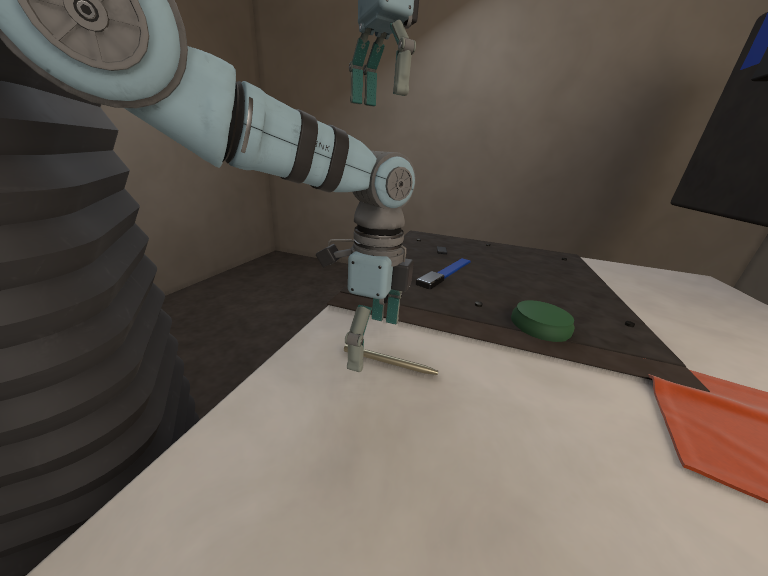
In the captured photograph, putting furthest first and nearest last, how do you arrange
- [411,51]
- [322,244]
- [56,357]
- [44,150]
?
[322,244] → [411,51] → [56,357] → [44,150]

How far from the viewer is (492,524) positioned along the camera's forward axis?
256 mm

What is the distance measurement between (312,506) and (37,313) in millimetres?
283

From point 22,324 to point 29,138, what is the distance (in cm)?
14.6

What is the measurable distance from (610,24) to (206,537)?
9.144 ft

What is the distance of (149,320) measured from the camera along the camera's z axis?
1.299 ft

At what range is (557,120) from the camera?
1.987 meters

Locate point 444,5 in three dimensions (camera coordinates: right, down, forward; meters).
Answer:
(0.409, -1.912, 1.944)

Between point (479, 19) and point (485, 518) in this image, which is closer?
point (485, 518)

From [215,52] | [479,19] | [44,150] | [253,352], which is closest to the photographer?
[44,150]

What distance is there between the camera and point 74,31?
5.86 inches

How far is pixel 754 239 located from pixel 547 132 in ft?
4.972

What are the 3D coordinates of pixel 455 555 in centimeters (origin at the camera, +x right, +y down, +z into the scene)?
(5.8, 21.8, 23.4)

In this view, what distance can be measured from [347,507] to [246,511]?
88 millimetres

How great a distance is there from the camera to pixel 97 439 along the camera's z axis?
298mm

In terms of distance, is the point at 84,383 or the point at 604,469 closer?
the point at 84,383

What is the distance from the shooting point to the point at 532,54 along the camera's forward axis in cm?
189.8

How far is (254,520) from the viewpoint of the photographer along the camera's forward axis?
0.808 ft

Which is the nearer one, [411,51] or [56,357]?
[56,357]

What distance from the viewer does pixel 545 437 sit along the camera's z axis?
0.342 meters

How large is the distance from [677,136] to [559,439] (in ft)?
8.220

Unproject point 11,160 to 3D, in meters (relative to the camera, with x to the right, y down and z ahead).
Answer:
(-0.277, -0.095, 0.214)

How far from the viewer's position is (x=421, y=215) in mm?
2529
